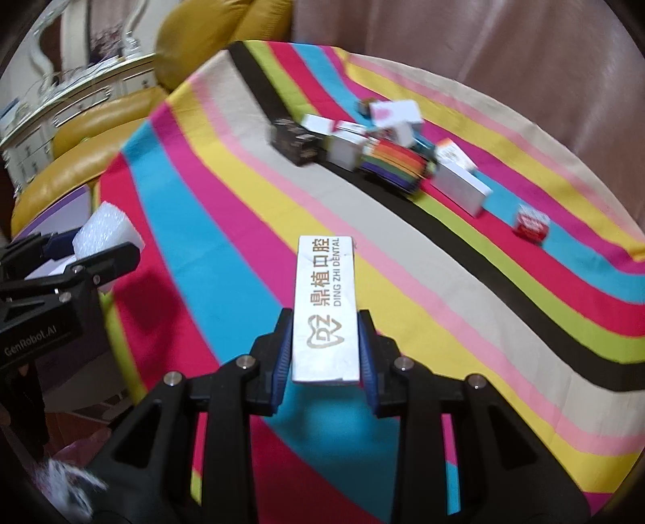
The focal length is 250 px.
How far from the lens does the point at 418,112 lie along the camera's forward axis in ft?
1.22

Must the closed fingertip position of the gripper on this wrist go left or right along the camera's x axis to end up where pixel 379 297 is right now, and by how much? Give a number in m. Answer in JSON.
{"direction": "right", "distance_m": 0.044}

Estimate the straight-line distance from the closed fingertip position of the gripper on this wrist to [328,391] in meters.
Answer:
0.06

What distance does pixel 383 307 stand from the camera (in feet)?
0.65

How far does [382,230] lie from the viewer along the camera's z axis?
260 millimetres

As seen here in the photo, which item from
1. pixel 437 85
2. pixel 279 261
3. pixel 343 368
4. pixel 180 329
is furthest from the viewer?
pixel 437 85

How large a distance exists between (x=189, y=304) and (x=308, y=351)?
0.13 m

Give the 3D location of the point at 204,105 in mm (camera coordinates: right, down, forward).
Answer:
(-199, -252, 316)

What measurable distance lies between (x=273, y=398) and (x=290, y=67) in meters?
0.51

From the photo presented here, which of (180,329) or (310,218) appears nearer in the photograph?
(180,329)

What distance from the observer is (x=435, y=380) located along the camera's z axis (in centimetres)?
6.7

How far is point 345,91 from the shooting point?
1.415 feet

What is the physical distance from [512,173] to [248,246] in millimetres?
419

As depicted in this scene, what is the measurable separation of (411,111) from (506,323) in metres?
0.38

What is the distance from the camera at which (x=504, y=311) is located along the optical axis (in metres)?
0.20

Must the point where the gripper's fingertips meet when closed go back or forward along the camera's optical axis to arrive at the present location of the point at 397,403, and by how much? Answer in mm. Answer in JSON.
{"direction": "back", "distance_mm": 64}

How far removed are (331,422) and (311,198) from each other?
0.23m

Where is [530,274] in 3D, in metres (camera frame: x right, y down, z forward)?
(0.260, 0.021, 0.235)

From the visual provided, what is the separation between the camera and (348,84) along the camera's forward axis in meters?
0.44

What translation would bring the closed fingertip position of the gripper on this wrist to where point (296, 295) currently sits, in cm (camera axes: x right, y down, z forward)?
(-1.5, -1.8, -0.9)

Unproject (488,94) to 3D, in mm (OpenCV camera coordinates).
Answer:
(301, -301, 307)

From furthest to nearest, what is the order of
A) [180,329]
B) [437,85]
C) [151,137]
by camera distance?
[437,85] > [151,137] > [180,329]

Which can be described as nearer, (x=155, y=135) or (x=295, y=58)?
(x=155, y=135)

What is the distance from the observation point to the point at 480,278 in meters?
0.23

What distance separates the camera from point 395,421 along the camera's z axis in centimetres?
13.4

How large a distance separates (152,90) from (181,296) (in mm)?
1114
